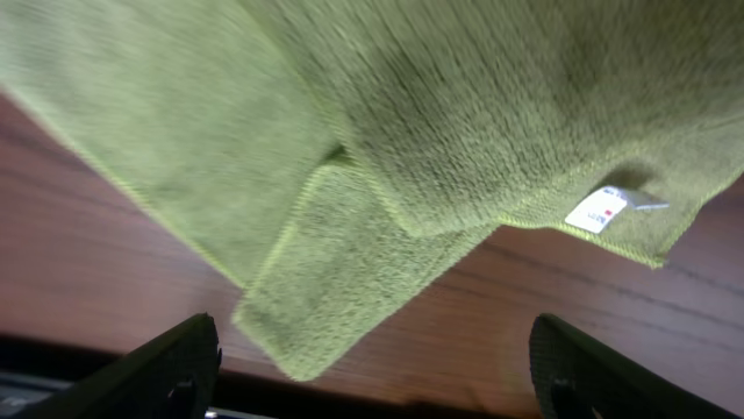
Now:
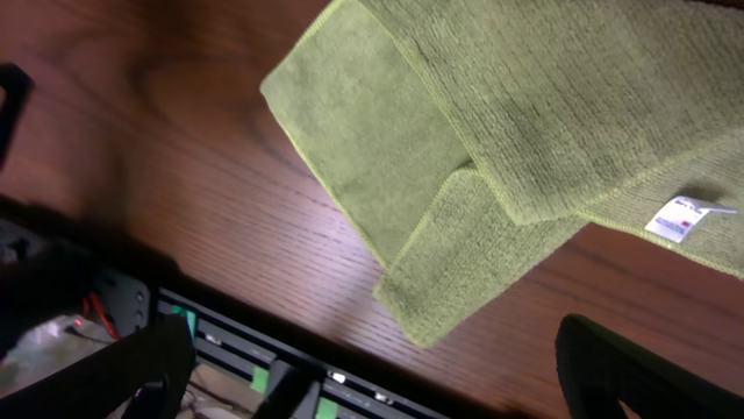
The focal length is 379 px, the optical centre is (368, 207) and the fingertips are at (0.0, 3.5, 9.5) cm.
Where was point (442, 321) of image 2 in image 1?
[326, 355]
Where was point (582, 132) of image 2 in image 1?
[506, 111]
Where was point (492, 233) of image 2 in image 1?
[382, 247]
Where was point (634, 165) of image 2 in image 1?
[568, 158]
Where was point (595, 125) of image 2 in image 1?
[524, 100]
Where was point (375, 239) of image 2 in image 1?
[222, 255]
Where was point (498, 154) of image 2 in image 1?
[384, 145]
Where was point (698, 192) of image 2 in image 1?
[626, 178]
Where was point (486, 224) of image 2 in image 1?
[374, 234]
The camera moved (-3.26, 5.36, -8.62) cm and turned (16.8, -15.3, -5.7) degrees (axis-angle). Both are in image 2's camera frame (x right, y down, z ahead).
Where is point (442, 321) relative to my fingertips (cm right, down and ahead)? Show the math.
Same point in image 1: (326, 355)
Lens distortion: small
With the camera's turn undone = (326, 355) rotated by (-16.8, 15.3, 5.7) degrees = (407, 504)
Shift in y = 504 - 321 = 183 px
Pixels from centre = 504 - 207 = 297 px
Depth = (focal length × move down - pixels from centre × move ahead) / shift = (379 × 5.36 - 297 × (-8.62)) / 183 = (2031.44 - (-2560.14)) / 183 = 4591.58 / 183 = 25.1 cm
Right of the camera = (x - centre x) × depth / focal length = (442 - 368) × 25.1 / 379 = 4.9 cm
Down from the camera = (y - centre y) × depth / focal length = (321 - 207) × 25.1 / 379 = 7.5 cm
From the fingertips = (right, down, depth) - fingertips = (4.9, 7.5, 25.1) - (0.0, 3.5, 9.5) = (4.9, 4.0, 15.6) cm
Between the fingers? no
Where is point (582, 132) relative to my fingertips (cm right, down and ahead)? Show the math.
Same point in image 1: (506, 111)
Lens distortion: small
With the camera's turn undone = (506, 111) rotated by (-16.8, 15.3, 5.7) degrees = (635, 240)
Shift in y = 240 - 132 = 108 px
Pixels from centre = 240 - 207 = 33 px
Depth = (focal length × move down - pixels from centre × move ahead) / shift = (379 × 5.36 - 33 × (-8.62)) / 108 = (2031.44 - (-284.46)) / 108 = 2315.9 / 108 = 21.4 cm
Right of the camera = (x - centre x) × depth / focal length = (582 - 368) × 21.4 / 379 = 12.1 cm
Down from the camera = (y - centre y) × depth / focal length = (132 - 207) × 21.4 / 379 = -4.2 cm
From the fingertips = (right, down, depth) - fingertips = (12.1, -4.2, 21.4) - (0.0, 3.5, 9.5) = (12.1, -7.7, 11.9) cm
Between the fingers? no
